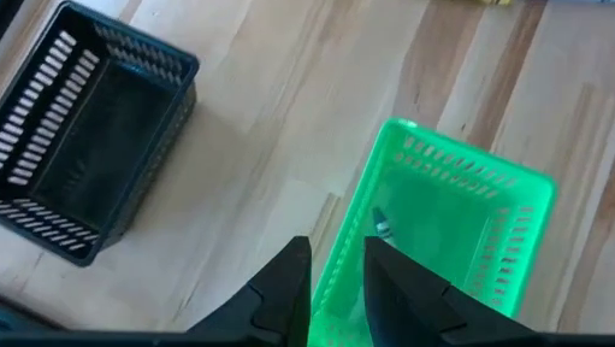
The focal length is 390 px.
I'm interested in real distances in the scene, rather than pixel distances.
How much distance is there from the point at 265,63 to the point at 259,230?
135 mm

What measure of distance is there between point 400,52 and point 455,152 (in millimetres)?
110

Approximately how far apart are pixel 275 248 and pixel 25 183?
0.198m

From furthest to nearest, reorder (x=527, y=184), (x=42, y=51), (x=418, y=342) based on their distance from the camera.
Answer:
(x=42, y=51)
(x=527, y=184)
(x=418, y=342)

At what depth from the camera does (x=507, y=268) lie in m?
0.245

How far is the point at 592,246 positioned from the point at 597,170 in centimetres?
5.8

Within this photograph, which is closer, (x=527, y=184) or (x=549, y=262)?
(x=527, y=184)

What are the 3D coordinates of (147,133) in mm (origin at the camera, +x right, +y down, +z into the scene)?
(-127, -32, 308)

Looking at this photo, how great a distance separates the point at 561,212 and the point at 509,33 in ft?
0.485

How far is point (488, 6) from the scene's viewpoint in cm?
32.3

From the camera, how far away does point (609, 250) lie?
28.3 cm

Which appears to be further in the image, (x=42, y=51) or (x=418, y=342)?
(x=42, y=51)

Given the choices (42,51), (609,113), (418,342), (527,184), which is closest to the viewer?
(418,342)

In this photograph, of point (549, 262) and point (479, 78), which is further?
point (479, 78)

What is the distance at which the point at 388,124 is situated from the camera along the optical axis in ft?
0.800

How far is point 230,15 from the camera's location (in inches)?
12.94

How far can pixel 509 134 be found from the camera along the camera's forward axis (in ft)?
0.992

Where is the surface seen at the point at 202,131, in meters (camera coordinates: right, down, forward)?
(-0.083, -0.033, 0.310)

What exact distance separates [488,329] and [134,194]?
0.249 metres

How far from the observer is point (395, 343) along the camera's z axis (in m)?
0.075

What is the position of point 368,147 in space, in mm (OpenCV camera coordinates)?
(47, -20, 304)

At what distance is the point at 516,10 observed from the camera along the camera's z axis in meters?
0.322

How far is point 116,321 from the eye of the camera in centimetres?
28.3
